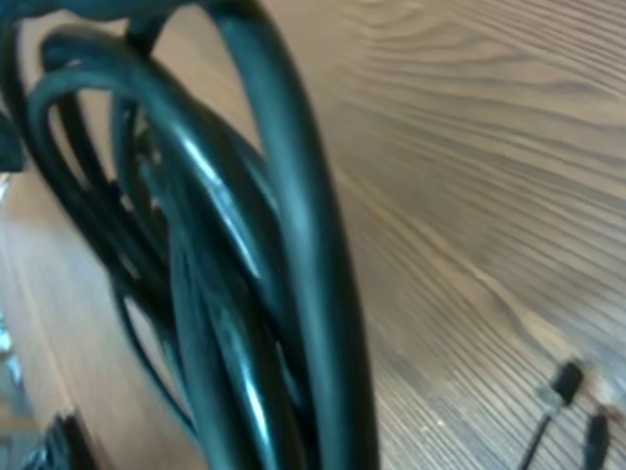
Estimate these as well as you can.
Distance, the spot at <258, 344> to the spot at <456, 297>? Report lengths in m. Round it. Around 0.29 m, point to point.
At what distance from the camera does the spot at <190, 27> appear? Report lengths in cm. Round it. Roughly 61 cm from the viewpoint.
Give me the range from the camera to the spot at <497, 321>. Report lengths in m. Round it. Maybe 0.32 m.
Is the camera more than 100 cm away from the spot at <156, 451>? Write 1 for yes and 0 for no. 0
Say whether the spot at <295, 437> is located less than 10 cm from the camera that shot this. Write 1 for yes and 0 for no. 1
